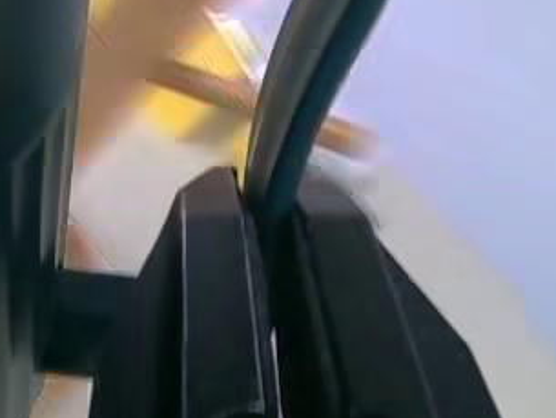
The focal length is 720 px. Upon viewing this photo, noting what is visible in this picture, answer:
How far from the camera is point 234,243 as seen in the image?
75 millimetres

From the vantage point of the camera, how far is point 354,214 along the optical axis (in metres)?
0.08

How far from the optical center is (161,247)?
3.05 inches

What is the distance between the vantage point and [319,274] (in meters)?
0.07

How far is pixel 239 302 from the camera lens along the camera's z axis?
0.07 meters

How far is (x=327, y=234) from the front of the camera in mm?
77

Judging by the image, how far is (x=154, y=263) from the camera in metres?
0.07

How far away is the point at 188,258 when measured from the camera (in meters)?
0.07

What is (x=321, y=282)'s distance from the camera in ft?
0.24
